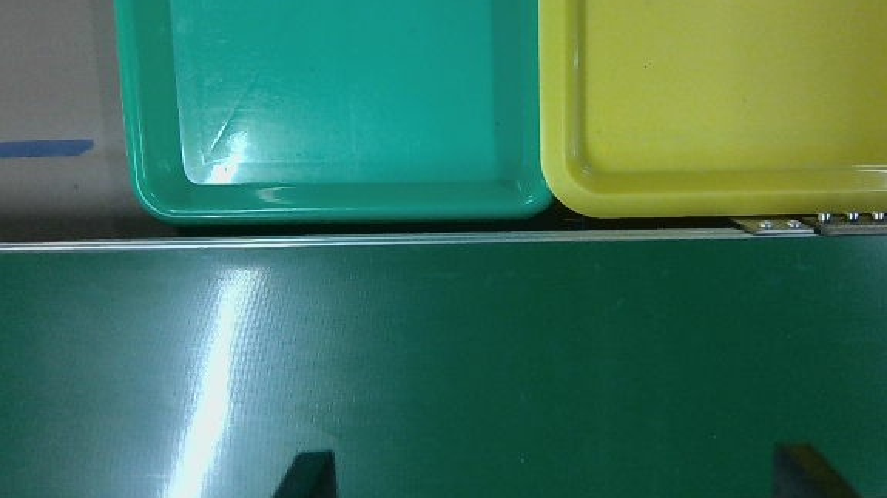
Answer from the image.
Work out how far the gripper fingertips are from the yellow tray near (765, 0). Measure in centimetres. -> 34.9 cm
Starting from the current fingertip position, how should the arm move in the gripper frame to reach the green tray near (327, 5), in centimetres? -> 11.3 cm to the left, then 14.6 cm up, then 28.2 cm forward
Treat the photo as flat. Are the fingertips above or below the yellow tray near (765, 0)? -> below
